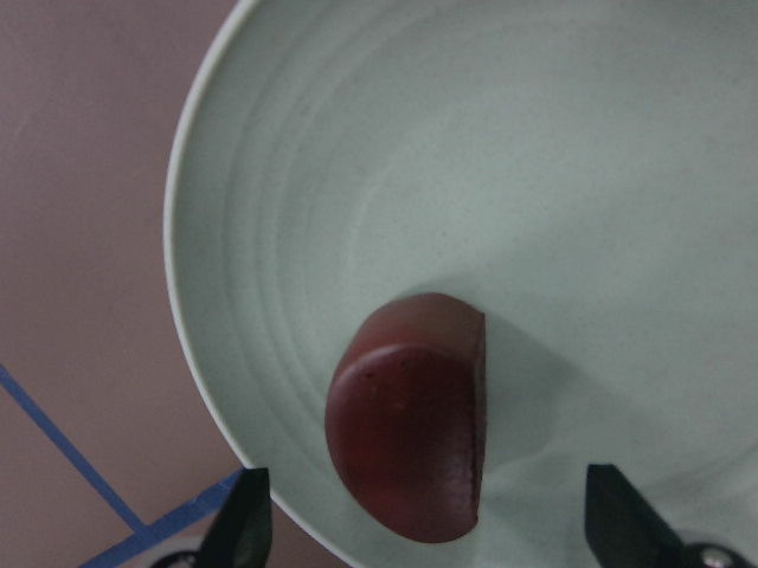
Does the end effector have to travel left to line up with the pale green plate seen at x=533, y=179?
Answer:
no
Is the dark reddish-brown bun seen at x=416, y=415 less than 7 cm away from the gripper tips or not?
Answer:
yes
